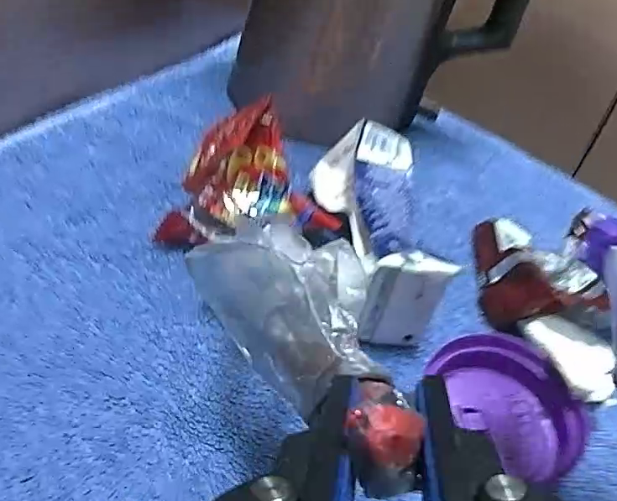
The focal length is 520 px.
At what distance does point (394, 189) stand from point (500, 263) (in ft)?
0.250

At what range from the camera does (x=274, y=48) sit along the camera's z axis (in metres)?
0.346

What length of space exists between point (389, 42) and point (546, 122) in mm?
804

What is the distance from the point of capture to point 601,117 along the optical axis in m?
0.917

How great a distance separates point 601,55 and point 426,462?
40.73 inches

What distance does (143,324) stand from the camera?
225mm

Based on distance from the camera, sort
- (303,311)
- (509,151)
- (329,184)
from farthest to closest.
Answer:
(509,151)
(329,184)
(303,311)

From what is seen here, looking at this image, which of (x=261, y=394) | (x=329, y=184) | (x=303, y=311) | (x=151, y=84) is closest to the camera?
(x=303, y=311)

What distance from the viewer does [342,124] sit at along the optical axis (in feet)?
1.201

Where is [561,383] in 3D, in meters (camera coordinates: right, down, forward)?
(0.121, 0.065, 0.222)

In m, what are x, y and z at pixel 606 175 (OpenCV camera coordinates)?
(0.637, -0.165, 0.971)

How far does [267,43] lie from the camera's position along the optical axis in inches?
13.68

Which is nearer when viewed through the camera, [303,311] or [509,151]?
[303,311]

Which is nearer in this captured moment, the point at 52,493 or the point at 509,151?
the point at 52,493

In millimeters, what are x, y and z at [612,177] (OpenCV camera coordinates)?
(650, -162, 967)

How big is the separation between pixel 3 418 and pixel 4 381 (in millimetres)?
17

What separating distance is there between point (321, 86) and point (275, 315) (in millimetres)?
242

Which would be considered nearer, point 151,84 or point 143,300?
point 143,300

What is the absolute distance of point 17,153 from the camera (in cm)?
29.1

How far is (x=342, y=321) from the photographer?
0.145m

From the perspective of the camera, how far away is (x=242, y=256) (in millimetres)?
150

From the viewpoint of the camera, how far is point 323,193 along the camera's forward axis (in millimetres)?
305

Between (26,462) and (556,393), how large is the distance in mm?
236
